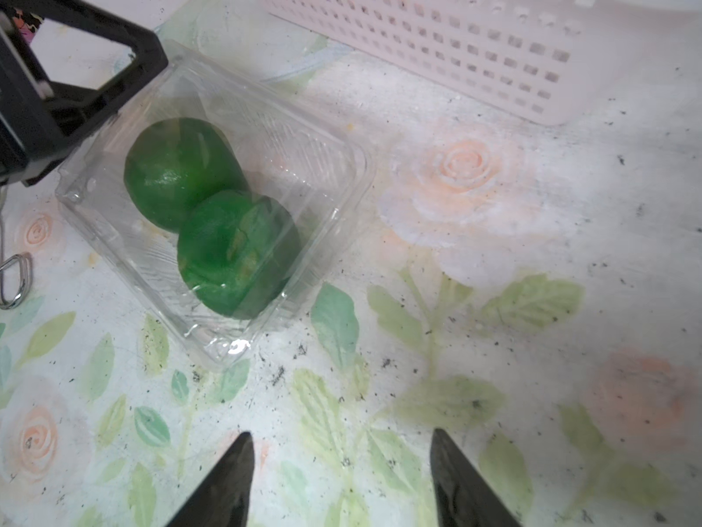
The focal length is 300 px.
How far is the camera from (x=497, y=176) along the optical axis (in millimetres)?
194

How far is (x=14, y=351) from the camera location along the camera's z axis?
237mm

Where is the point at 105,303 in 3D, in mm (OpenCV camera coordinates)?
(-199, 30, 230)

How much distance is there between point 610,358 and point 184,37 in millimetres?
420

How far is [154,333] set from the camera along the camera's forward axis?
214 mm

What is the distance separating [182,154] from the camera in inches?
6.82

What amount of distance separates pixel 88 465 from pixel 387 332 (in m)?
0.230

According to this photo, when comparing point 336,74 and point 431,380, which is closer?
point 431,380

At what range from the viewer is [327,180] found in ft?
0.713

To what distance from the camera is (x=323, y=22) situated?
23.3 centimetres

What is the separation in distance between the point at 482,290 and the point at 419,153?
0.314 feet

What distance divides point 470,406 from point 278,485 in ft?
0.395

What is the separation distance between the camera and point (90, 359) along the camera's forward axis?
0.219 metres

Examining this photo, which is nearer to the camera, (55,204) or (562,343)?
(562,343)

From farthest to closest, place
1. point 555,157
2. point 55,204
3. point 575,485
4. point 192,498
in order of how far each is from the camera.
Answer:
1. point 55,204
2. point 555,157
3. point 575,485
4. point 192,498

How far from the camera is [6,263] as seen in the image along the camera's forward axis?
0.264 meters

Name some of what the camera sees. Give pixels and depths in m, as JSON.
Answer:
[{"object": "floral mat", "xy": [474, 319], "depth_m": 0.175}]

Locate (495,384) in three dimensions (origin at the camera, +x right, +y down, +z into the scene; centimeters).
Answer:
(8.0, 6.3, 16.4)
